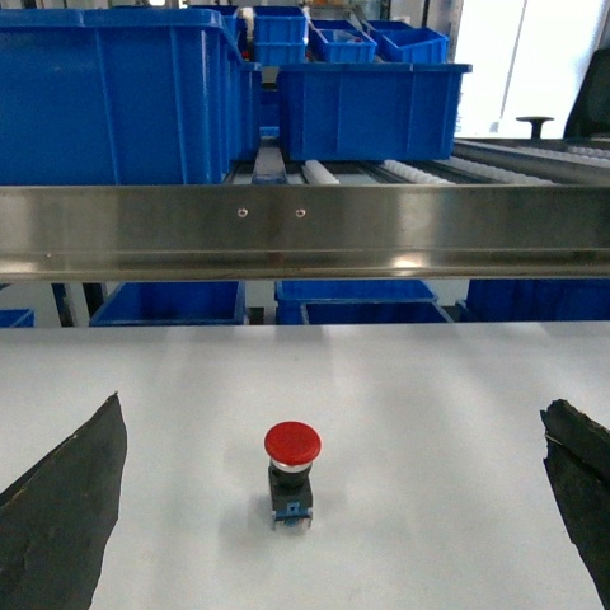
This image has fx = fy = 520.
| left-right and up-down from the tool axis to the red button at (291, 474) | 0.3cm left; 19.6cm down. |
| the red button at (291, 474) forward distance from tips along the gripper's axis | 16.9cm. |
